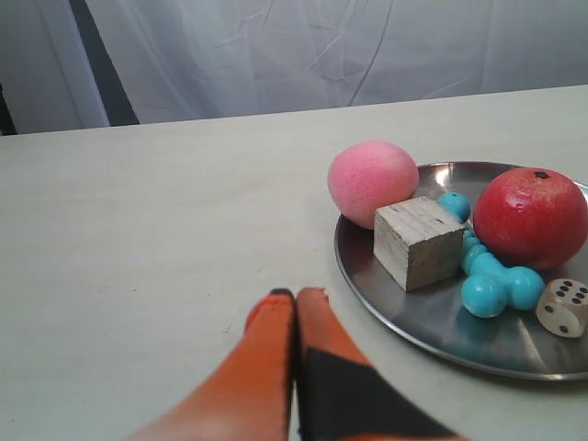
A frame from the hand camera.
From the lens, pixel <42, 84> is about 85cm away.
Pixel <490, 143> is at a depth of 56cm.
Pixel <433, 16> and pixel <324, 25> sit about 18cm from each other.
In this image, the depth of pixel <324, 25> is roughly 76cm.
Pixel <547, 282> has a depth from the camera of 36cm.
